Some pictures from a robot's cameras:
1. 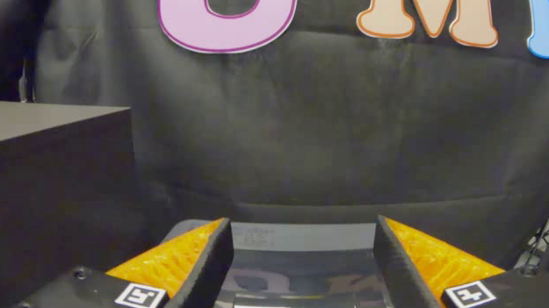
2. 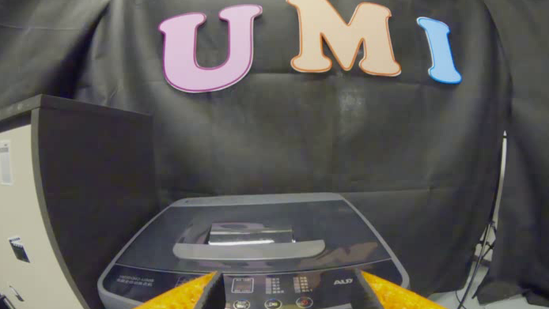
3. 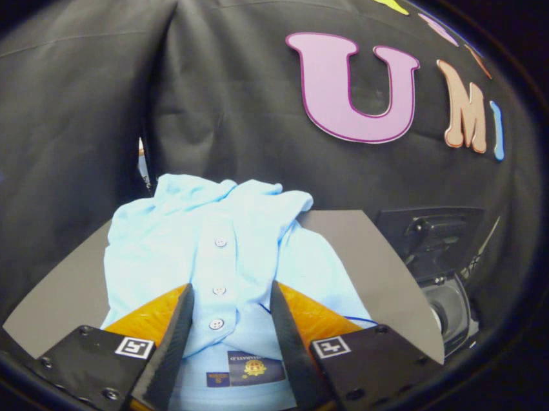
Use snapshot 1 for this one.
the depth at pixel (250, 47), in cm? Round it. about 48 cm
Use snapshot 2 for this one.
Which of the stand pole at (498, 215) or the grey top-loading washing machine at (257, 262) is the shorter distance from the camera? the grey top-loading washing machine
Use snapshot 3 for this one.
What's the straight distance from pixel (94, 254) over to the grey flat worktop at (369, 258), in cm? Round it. about 31 cm
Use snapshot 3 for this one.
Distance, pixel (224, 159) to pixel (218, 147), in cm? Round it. about 4 cm
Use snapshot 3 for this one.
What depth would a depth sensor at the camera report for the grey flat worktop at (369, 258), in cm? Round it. about 20 cm
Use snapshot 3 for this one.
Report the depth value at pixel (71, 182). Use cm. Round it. about 20 cm
